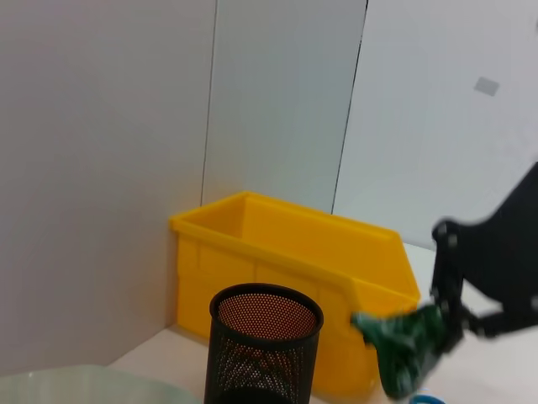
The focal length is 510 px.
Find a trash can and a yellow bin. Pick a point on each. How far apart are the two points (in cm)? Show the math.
Trash can: at (266, 326), depth ≈ 41.1 cm
Yellow bin: at (324, 252), depth ≈ 54.9 cm
Difference across the image ≈ 7.8 cm
Depth difference = 54.9 − 41.1 = 13.8 cm
Total distance = √(difference across the image² + depth difference²) = √(7.8² + 13.8²) = 15.9 cm
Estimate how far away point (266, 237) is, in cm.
57.8
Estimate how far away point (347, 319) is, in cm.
41.1
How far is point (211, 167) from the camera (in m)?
0.516
